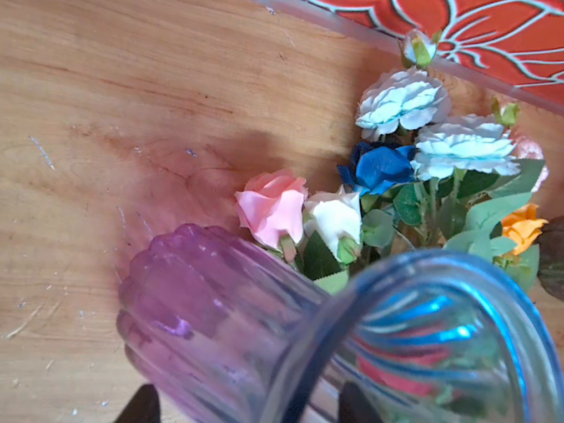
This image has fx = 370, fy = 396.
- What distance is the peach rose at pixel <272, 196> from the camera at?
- 10.6 inches
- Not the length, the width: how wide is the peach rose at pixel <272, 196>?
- 1.9 inches
